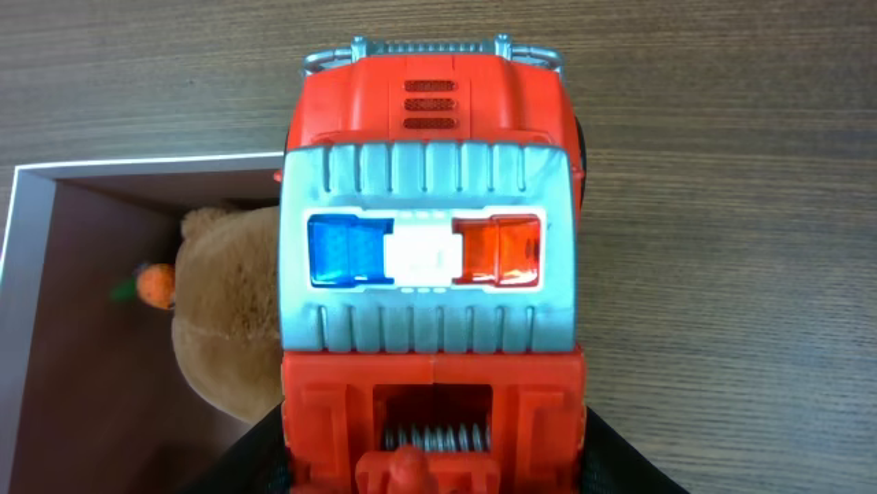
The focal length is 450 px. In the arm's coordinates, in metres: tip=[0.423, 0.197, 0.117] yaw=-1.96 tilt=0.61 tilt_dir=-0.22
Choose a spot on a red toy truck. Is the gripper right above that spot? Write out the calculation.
Red toy truck: pixel (432, 247)
Going straight down, the gripper lands at: (433, 408)
Offset right in the image ≈ 0.003 m
Offset up in the image ≈ 0.028 m
Image right, in the arm's axes = (cos(yaw), sin(yaw)) = (cos(-1.96), sin(-1.96)) = (-0.379, -0.925)
Image up, in the arm's axes = (-sin(yaw), cos(yaw)) = (0.925, -0.379)
Move = offset right × image right + offset up × image up = 0.003 × (-0.379, -0.925) + 0.028 × (0.925, -0.379) = (0.025, -0.013) m
New position = tip + move = (0.423, 0.197) + (0.025, -0.013) = (0.448, 0.184) m
Distance to move = √(0.025² + (-0.013)²) = 0.028 m
Lined up (within 0.02 m)? 0.028 ≥ 0.02, so no
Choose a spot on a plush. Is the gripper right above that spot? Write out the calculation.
Plush: pixel (225, 323)
Going straight down, the gripper lands at: (433, 408)
Offset right in the image ≈ -0.085 m
Offset up in the image ≈ 0.017 m
Image right, in the arm's axes = (cos(yaw), sin(yaw)) = (cos(-1.96), sin(-1.96)) = (-0.379, -0.925)
Image up, in the arm's axes = (-sin(yaw), cos(yaw)) = (0.925, -0.379)
Move = offset right × image right + offset up × image up = -0.085 × (-0.379, -0.925) + 0.017 × (0.925, -0.379) = (0.048, 0.072) m
New position = tip + move = (0.423, 0.197) + (0.048, 0.072) = (0.471, 0.269) m
Distance to move = √(0.048² + 0.072²) = 0.087 m
Lined up (within 0.02 m)? 0.087 ≥ 0.02, so no
